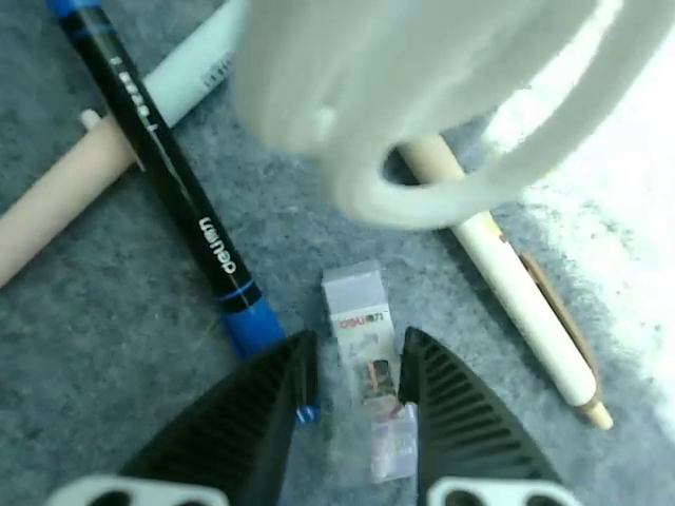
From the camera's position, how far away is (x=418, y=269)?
13.7cm

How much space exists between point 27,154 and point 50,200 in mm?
19

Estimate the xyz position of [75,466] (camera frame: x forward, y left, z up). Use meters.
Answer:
(0.147, 0.085, -0.066)

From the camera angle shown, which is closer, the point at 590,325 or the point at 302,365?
the point at 302,365

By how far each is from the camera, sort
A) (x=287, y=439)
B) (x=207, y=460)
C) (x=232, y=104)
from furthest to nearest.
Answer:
1. (x=232, y=104)
2. (x=287, y=439)
3. (x=207, y=460)

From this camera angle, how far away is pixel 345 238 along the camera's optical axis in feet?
0.44

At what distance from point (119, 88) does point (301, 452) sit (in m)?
0.11

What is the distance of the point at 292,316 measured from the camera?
13.9 centimetres

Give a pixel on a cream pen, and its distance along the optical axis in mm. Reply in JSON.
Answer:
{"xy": [506, 295], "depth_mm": 130}

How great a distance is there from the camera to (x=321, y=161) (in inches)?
5.06

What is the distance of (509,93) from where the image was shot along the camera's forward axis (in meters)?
0.12

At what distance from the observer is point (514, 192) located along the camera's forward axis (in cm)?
13.2

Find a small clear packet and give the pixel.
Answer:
[359, 316]

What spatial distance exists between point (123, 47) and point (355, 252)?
0.08 metres

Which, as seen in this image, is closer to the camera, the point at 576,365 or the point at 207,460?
the point at 207,460

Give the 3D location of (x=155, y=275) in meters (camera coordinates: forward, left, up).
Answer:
(0.136, 0.055, -0.006)

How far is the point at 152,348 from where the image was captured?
0.458 ft

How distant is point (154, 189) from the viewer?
0.393 ft

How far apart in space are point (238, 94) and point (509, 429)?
103 millimetres
